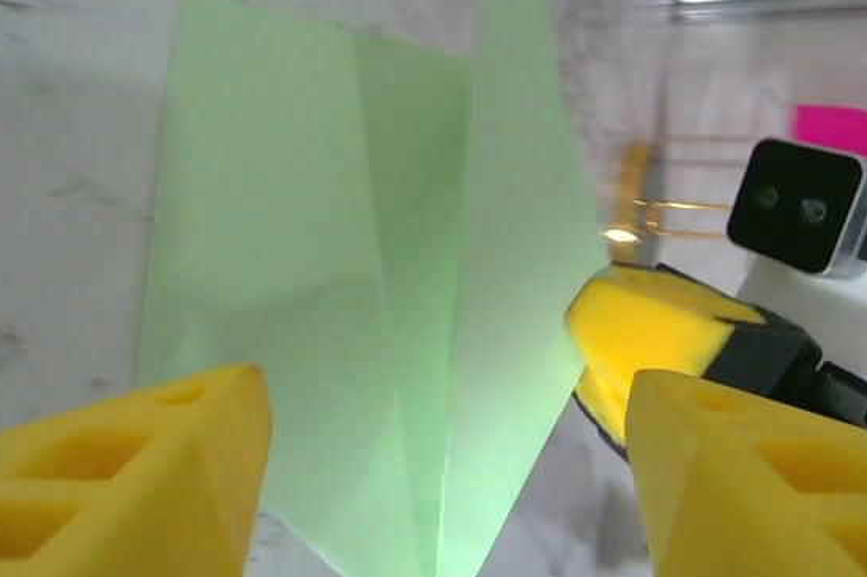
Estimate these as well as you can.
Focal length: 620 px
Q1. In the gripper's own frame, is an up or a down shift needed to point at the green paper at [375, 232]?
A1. down

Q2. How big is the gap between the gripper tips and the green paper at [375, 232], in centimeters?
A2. 13.7 cm

